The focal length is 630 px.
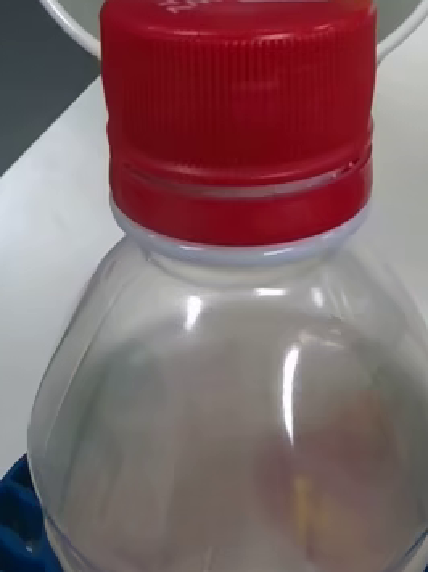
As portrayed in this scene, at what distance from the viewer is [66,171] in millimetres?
494

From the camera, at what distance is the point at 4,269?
48.4cm

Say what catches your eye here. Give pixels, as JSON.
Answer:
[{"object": "plastic bottle", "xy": [242, 364]}]

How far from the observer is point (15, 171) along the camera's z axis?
49.6 centimetres

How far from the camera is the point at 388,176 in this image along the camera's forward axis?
488mm

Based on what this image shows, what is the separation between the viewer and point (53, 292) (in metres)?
0.480

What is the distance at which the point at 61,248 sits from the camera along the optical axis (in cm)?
48.5

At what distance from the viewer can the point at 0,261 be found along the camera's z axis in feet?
1.591
